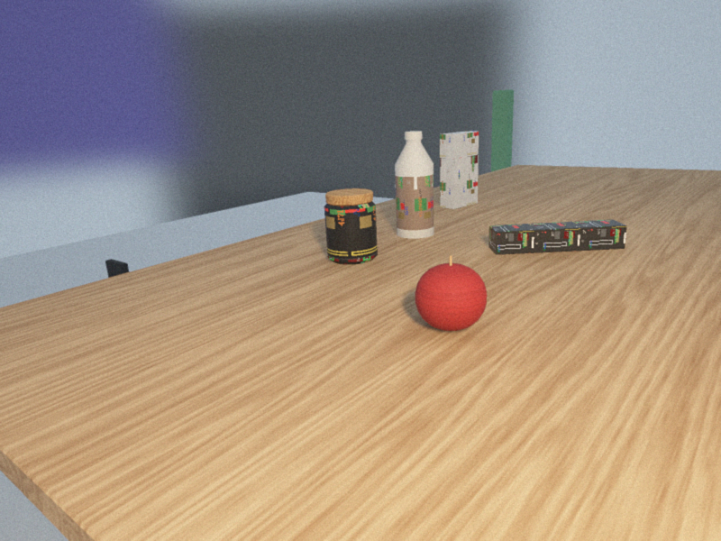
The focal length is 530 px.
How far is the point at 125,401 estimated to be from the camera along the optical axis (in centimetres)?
45.4

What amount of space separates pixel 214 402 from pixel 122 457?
8.4 centimetres

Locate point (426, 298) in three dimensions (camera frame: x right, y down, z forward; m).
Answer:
(0.067, 0.028, 0.536)

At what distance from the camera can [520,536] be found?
29.3 centimetres

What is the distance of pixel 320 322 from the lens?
0.601 meters

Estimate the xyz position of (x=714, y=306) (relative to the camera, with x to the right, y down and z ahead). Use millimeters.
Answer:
(391, 39, 590)

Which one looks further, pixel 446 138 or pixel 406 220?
pixel 446 138

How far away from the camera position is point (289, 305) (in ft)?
2.162

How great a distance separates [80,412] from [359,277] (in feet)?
1.319

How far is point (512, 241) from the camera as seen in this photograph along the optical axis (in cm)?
81.9

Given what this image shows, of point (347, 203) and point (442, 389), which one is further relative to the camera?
point (347, 203)

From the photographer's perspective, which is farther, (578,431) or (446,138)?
(446,138)

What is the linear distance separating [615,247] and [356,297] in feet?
1.410

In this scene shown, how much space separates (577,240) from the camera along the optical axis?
819 millimetres

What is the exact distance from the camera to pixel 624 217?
1029mm

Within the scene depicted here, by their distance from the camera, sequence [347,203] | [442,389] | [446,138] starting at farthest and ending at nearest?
[446,138]
[347,203]
[442,389]

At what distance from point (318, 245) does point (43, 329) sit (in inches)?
17.60

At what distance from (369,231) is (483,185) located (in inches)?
31.52

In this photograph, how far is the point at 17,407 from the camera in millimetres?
455

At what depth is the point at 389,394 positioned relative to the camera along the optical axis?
0.444 metres

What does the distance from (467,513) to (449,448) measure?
0.062 meters

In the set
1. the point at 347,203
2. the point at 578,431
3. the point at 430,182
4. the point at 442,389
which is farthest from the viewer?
the point at 430,182

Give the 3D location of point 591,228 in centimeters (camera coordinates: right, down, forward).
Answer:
(35.3, -6.4, 81.4)
